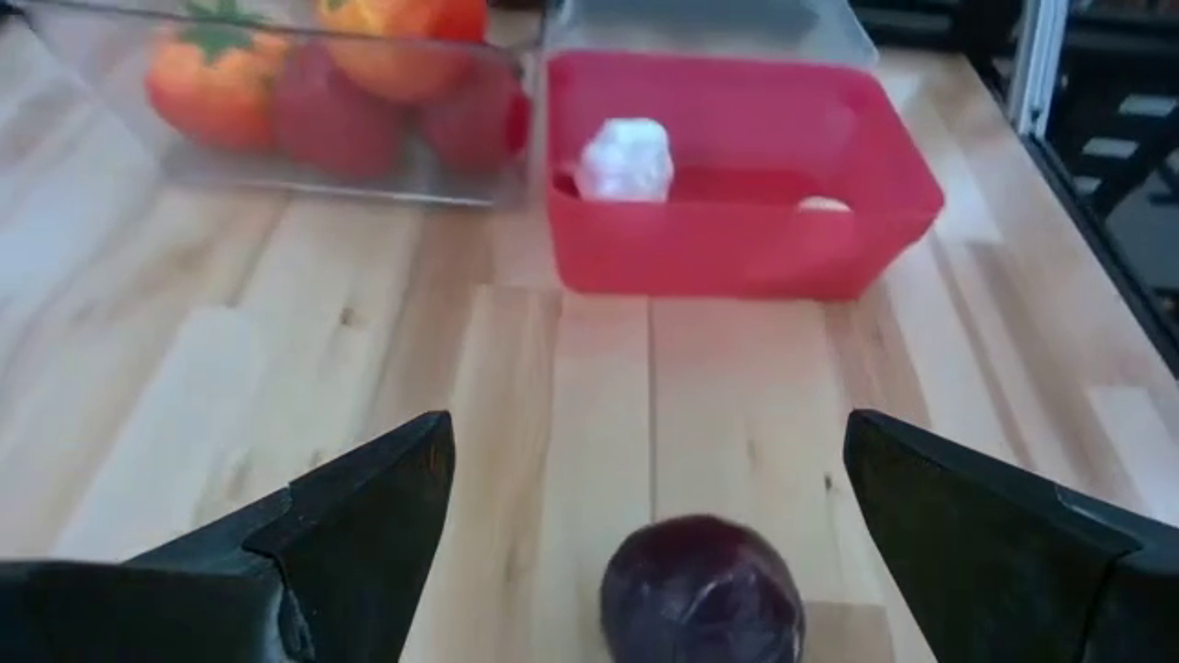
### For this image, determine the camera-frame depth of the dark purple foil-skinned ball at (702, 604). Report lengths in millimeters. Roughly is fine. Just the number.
174

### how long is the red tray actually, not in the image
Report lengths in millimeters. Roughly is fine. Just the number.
190

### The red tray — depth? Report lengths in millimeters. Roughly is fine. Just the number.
362

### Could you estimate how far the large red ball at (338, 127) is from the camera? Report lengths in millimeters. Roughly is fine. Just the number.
294

